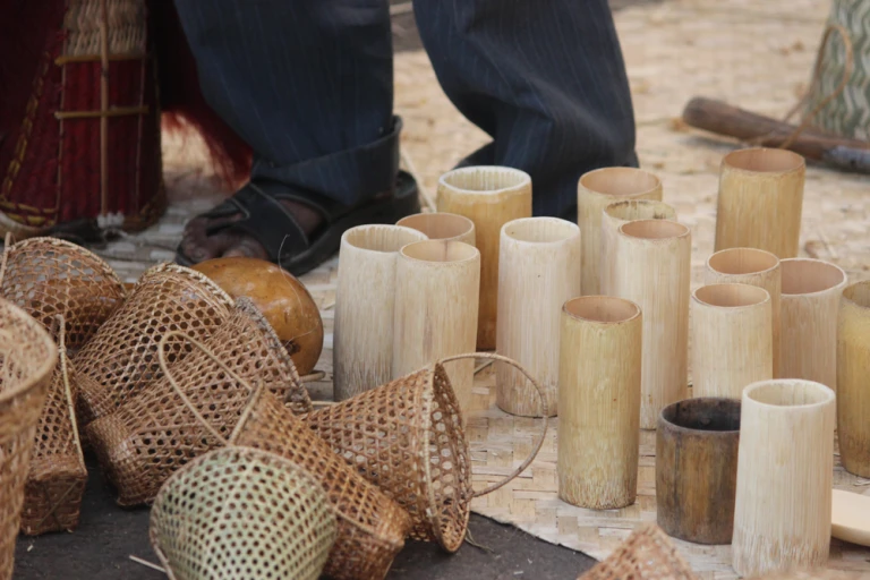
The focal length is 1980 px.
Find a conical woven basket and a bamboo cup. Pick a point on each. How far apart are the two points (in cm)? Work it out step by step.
Conical woven basket: pixel (415, 448), depth ≈ 178.2 cm
Bamboo cup: pixel (599, 402), depth ≈ 188.1 cm
Difference across the image ≈ 17.8 cm
Depth difference = 188.1 - 178.2 = 9.9 cm
Straight-line distance = √(difference across the image² + depth difference²) = √(17.8² + 9.9²) = 20.4 cm
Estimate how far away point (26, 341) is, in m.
1.60
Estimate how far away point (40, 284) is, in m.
2.01
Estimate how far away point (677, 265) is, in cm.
202.6
